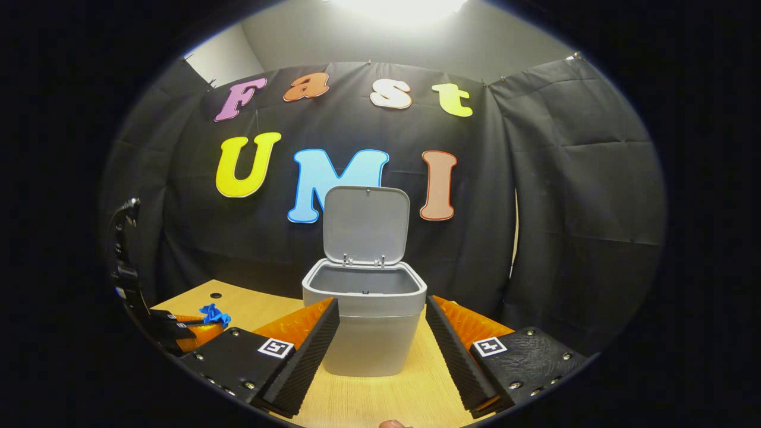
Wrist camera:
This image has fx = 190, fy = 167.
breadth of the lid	195 mm.
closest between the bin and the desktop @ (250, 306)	The bin.
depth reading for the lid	427 mm.
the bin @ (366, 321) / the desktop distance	563 mm.
